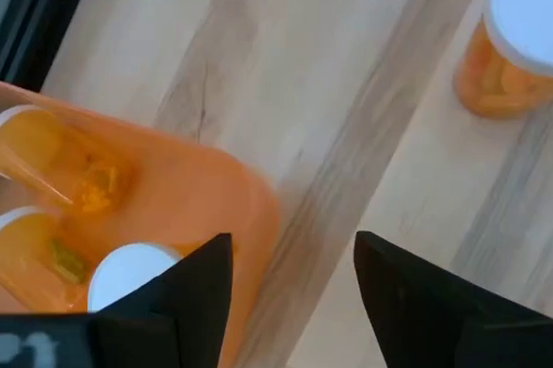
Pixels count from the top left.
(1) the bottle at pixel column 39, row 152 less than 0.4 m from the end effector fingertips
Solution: yes
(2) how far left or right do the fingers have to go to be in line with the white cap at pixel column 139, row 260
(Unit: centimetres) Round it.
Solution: Something like 5 cm left.
